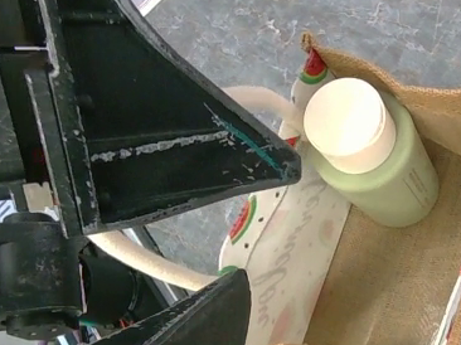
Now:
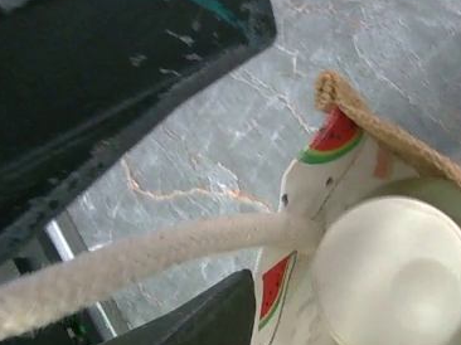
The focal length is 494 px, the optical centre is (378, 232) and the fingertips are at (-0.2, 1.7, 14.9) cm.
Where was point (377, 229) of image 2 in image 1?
[333, 92]
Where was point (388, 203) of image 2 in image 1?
[336, 83]
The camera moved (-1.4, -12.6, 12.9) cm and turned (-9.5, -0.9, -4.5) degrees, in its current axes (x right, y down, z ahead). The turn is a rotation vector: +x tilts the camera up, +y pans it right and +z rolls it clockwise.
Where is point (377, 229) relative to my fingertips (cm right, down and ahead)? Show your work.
Match in image 1: (333, 92)
Lens distortion: small
Corrected for the turn = (333, 92) rotated by (9.5, 0.9, 4.5) degrees = (353, -5)
Disparity in y = -5 - 229 = -234 px
Pixels from centre = -5 - 232 = -237 px
Depth = (focal length * move down - pixels from centre * move ahead) / disparity = (494 * (-12.6) - (-237) * 12.9) / (-234) = (-6224.4 - (-3057.3)) / (-234) = -3167.1 / (-234) = 13.5 cm
Right of the camera = (x - centre x) * depth / focal length = (377 - 378) * 13.5 / 494 = 0.0 cm
Down from the camera = (y - centre y) * depth / focal length = (229 - 232) * 13.5 / 494 = -0.1 cm
Offset = (right, down, depth) - fingertips = (0.0, -0.1, 13.5) - (-0.2, 1.7, 14.9) = (0.2, -1.8, -1.4) cm
If I closed now, would that point be between the fingertips? no
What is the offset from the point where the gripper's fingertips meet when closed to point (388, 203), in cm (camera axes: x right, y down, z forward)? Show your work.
Match in image 1: (336, 83)
Lens distortion: small
Corrected for the turn = (336, 83) rotated by (9.5, 0.9, 4.5) degrees = (357, -14)
Disparity in y = -14 - 203 = -217 px
Pixels from centre = -14 - 232 = -246 px
Depth = (focal length * move down - pixels from centre * move ahead) / disparity = (494 * (-12.6) - (-246) * 12.9) / (-217) = (-6224.4 - (-3173.4)) / (-217) = -3051 / (-217) = 14.1 cm
Right of the camera = (x - centre x) * depth / focal length = (388 - 378) * 14.1 / 494 = 0.3 cm
Down from the camera = (y - centre y) * depth / focal length = (203 - 232) * 14.1 / 494 = -0.8 cm
Offset = (right, down, depth) - fingertips = (0.3, -0.8, 14.1) - (-0.2, 1.7, 14.9) = (0.5, -2.5, -0.8) cm
If I closed now, would that point be between the fingertips? no
